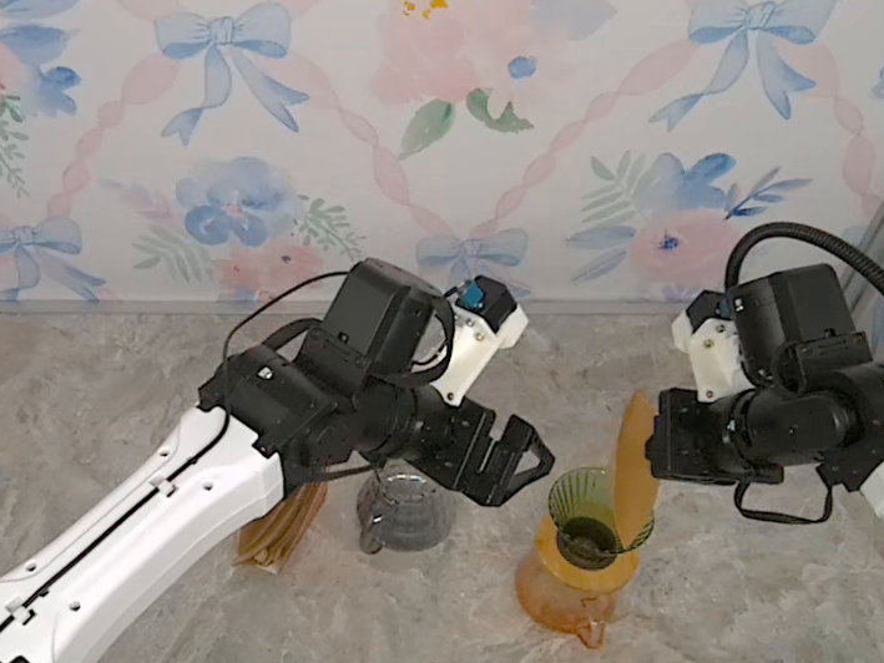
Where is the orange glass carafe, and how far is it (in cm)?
(566, 598), 88.2 cm
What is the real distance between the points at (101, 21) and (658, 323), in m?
0.78
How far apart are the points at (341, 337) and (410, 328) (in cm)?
4.6
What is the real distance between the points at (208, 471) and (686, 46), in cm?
79.4
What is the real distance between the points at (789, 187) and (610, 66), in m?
0.30
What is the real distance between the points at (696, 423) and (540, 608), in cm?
33.7
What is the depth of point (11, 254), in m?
1.23
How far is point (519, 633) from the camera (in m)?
0.95
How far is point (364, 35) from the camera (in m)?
1.00
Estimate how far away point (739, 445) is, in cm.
65.1
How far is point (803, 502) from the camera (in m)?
1.06
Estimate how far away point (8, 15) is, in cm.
97.2
